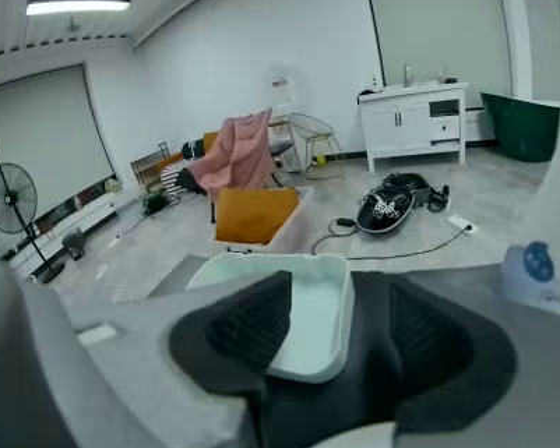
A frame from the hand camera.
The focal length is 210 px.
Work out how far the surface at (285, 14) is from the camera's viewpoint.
Approximately 1.72 m.

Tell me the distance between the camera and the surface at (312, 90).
Approximately 2.13 m.

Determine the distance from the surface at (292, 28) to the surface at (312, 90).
Approximately 0.79 m.

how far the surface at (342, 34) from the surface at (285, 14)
Approximately 0.76 m.

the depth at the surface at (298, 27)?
Approximately 1.76 m.

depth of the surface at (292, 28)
Approximately 1.79 m.

